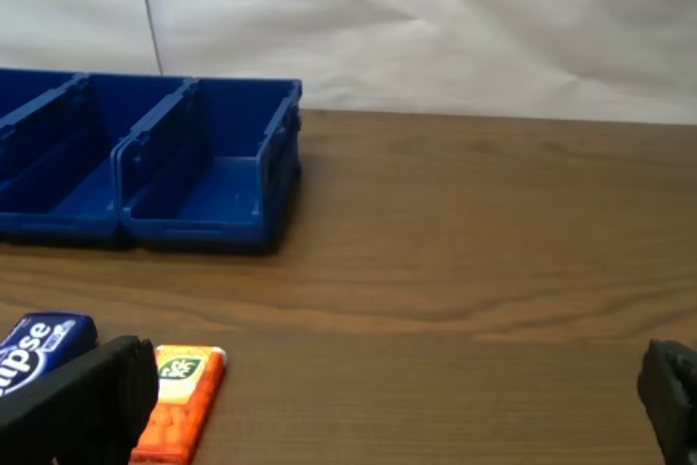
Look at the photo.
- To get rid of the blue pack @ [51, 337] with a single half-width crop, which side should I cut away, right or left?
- left
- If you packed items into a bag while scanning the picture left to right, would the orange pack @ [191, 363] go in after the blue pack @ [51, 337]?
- yes
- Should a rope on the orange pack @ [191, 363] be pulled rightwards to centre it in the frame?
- yes
